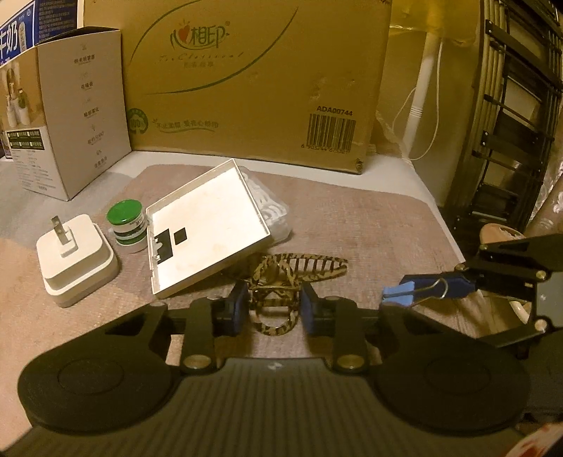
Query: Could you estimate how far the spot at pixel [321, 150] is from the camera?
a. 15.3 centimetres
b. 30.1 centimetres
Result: b
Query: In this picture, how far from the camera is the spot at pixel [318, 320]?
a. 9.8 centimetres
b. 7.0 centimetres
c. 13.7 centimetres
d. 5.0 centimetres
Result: a
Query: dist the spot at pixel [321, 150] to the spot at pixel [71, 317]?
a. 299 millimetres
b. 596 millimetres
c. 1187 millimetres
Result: a
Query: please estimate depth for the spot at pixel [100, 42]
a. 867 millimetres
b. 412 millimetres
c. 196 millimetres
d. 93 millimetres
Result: c
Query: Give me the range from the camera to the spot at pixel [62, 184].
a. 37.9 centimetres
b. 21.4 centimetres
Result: b
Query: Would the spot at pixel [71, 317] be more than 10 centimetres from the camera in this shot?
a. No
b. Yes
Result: b
